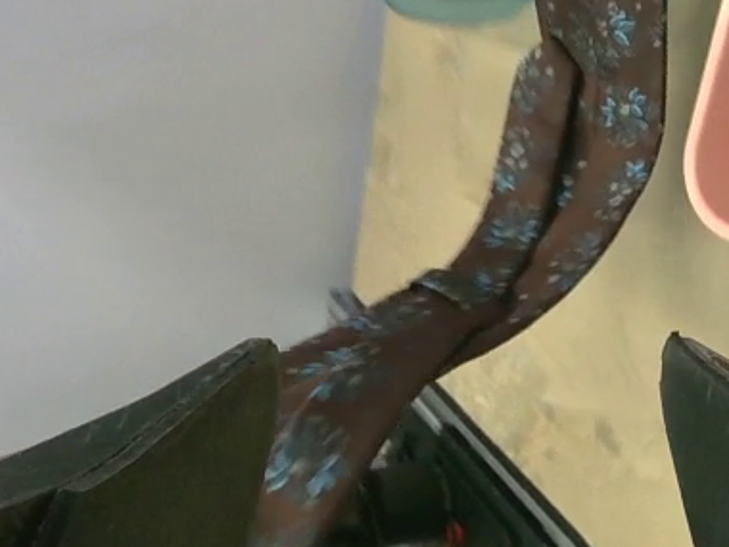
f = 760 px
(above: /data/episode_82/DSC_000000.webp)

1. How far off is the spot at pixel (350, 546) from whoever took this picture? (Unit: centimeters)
About 52.5cm.
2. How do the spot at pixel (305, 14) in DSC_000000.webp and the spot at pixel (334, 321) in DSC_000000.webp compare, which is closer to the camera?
The spot at pixel (305, 14) in DSC_000000.webp.
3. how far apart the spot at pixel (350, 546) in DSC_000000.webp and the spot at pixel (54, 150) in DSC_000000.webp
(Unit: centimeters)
About 42.0cm.
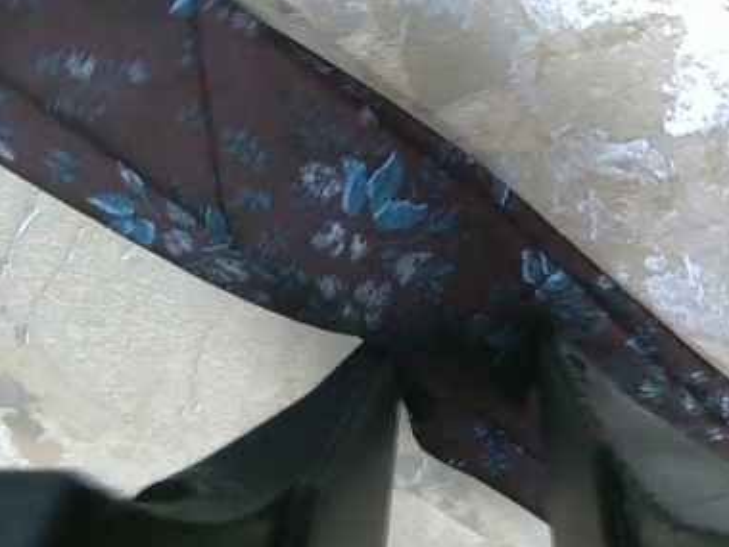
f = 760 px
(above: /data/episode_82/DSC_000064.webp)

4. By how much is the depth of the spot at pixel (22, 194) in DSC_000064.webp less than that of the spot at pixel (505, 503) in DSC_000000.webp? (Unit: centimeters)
38.5cm.
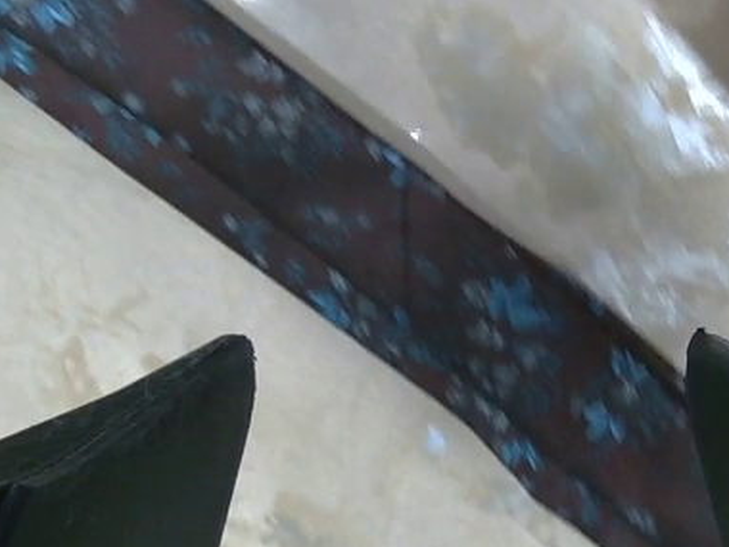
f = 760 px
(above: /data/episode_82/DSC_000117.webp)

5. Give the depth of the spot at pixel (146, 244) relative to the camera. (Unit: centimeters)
About 19.9cm.
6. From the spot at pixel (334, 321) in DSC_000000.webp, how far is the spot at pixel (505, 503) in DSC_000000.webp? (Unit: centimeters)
About 35.0cm.
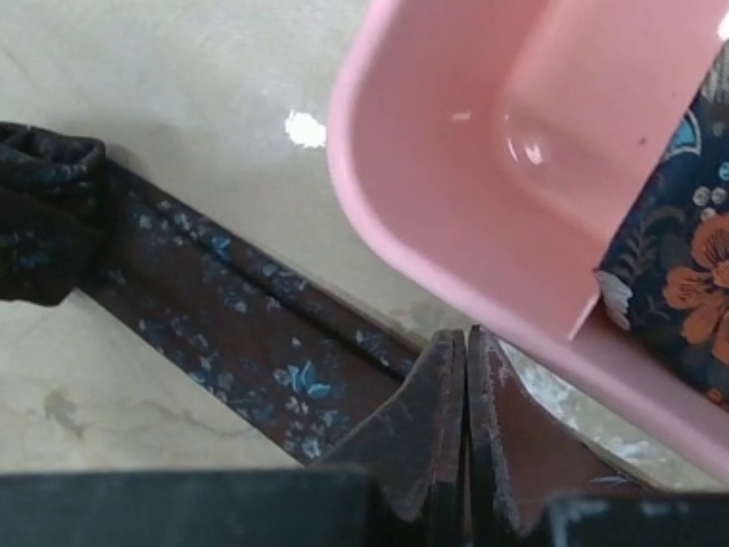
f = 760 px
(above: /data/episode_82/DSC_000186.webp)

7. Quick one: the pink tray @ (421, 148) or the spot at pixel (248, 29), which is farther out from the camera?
The spot at pixel (248, 29).
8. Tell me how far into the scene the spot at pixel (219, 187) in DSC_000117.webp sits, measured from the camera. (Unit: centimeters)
About 18.0cm.
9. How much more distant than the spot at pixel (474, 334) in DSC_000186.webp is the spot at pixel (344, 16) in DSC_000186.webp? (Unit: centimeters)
About 8.9cm.
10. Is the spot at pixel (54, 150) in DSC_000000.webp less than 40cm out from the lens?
No.
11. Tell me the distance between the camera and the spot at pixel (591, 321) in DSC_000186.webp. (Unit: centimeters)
About 14.8cm.
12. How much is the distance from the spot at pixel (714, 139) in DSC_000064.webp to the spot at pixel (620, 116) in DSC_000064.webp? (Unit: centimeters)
About 1.8cm.
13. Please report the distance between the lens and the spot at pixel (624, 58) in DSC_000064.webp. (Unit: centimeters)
About 12.1cm.
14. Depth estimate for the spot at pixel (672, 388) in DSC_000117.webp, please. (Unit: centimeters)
About 18.0cm.
